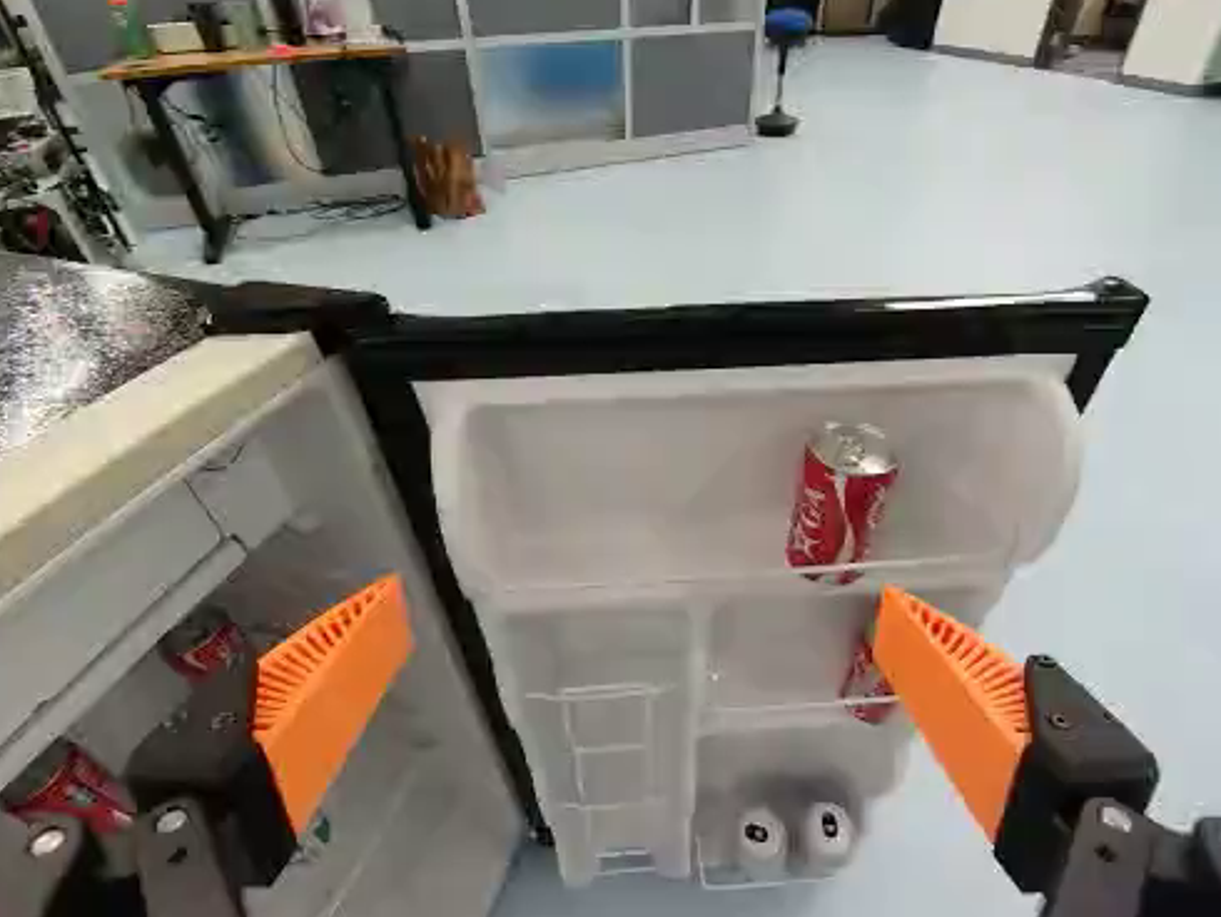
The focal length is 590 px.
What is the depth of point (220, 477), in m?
0.388
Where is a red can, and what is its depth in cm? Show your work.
Location: (850, 467)
Edge pixels: (830, 564), (858, 424)
Apparent size = sqrt((858 - 830)^2 + (564 - 424)^2) = 143 px
Actual size: about 9.4 cm
Distance = focal length * actual size / apparent size = 590 * 9.4 / 143 = 38.8 cm
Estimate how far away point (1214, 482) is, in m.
1.388
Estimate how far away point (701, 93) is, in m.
3.550
